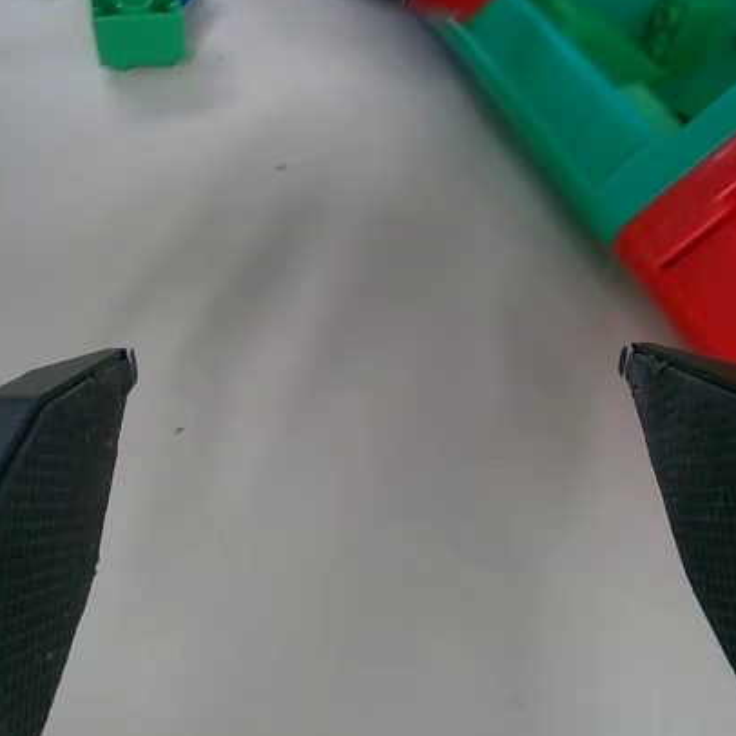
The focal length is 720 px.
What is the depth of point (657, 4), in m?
0.289
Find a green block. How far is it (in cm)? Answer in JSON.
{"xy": [138, 26], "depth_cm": 25.4}
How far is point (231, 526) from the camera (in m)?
0.164
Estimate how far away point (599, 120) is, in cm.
21.6
